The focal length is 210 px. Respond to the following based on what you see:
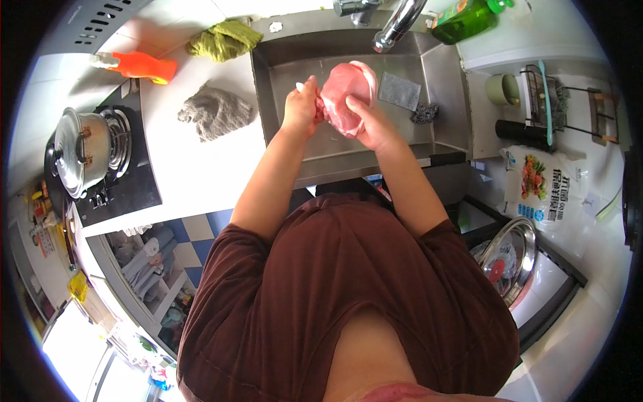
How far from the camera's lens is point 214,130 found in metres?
0.400

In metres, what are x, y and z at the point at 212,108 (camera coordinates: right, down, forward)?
(-0.245, -0.200, 0.382)

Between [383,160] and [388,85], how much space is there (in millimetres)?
389

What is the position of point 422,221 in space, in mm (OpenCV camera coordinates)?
(178, 40, 335)

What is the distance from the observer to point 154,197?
458 mm

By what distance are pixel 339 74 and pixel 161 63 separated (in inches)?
18.10

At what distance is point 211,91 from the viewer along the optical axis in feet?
1.211

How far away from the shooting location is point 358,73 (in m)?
0.290

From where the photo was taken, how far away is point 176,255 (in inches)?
51.52

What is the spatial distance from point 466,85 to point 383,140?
0.396 metres

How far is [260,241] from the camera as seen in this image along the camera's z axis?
0.315 m

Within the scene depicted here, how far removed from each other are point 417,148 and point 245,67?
2.233ft

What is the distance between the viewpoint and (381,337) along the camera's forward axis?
0.534ft

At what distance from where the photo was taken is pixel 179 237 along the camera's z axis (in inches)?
49.59

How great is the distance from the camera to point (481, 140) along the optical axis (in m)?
0.473

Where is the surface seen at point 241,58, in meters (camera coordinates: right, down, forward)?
(-0.188, -0.322, 0.369)

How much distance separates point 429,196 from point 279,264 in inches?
11.03
